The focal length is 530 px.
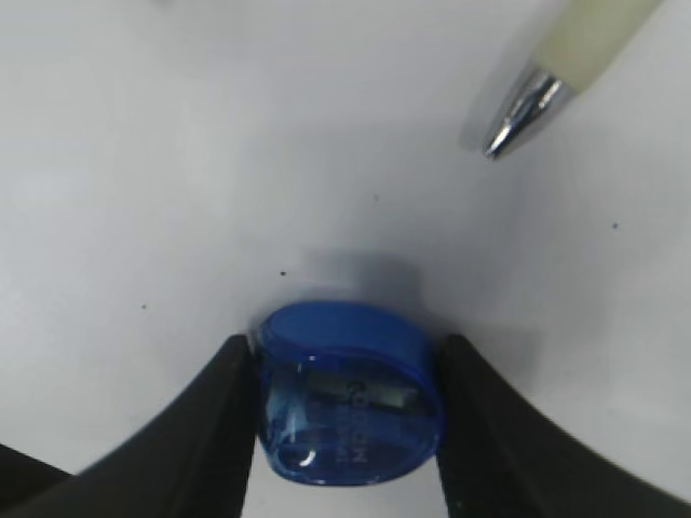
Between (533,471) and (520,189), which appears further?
(520,189)

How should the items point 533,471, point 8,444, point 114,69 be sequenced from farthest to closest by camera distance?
point 8,444
point 114,69
point 533,471

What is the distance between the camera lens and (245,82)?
0.318ft

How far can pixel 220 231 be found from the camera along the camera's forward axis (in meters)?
0.110

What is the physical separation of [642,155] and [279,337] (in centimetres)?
7.6

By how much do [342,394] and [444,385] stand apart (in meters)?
0.020

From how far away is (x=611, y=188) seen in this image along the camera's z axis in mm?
101

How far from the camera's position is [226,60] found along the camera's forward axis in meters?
0.096

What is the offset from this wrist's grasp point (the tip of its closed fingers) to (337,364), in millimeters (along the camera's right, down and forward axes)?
(-1, -1, -19)

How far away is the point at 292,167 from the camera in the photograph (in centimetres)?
10.3

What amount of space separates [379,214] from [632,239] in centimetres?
5.0

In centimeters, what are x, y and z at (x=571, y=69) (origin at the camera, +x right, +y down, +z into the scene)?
(3.6, -2.7, 8.5)

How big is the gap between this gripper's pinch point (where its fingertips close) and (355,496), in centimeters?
4.7

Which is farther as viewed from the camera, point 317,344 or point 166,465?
point 317,344

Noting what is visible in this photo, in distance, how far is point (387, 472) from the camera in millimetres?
110

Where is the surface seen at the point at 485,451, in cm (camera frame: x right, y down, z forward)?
(2.1, 3.2, 8.0)

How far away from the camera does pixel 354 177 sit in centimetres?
10.3

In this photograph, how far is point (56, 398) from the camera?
133 millimetres

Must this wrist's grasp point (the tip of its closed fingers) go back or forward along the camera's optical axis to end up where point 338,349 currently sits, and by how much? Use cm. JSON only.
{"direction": "back", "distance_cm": 1.9}

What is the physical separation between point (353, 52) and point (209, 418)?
66 millimetres

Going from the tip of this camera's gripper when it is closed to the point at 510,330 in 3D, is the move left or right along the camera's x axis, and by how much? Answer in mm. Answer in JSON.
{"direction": "right", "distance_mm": 36}

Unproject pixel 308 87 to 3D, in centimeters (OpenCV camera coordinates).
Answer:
(-0.7, -2.7, 9.7)

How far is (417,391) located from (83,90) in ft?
0.280

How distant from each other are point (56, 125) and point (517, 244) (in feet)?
0.306

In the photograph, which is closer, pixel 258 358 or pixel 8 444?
pixel 258 358

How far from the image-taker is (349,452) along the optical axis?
10.8 cm

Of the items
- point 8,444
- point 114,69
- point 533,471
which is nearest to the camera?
point 533,471
